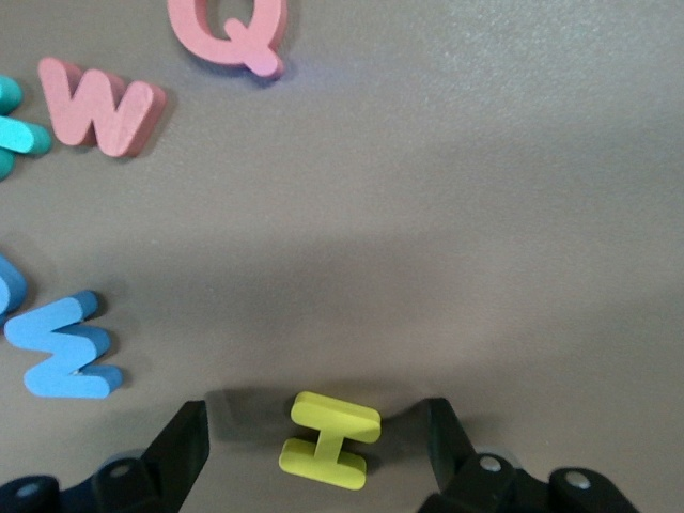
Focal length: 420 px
From this vantage point, how far off is point (83, 46)?
(A) 24.1 cm
(B) 6.8 cm
(C) 12.8 cm
C
the camera and point (80, 437) less than 10 cm apart?
(A) No
(B) Yes
A
need distance point (144, 47) to point (80, 437)
(A) 127.2 cm
(B) 61.7 cm
(C) 14.6 cm
(D) 30.0 cm
C
How distant is point (83, 46) from point (223, 242)?
(A) 7.4 cm
(B) 5.0 cm
(C) 3.4 cm
A
Camera-to-point (495, 99) range?
(A) 12.2 cm
(B) 24.6 cm
A
So is point (144, 47) further from the camera than 10 cm, would you say?
(A) No
(B) Yes
B
Is it more than 8 cm from the camera to point (485, 310)?
(A) Yes
(B) No
A
Now find how far point (485, 310) is from point (117, 58).
(A) 14.3 cm
(B) 29.6 cm
(C) 6.9 cm
(D) 61.2 cm
A
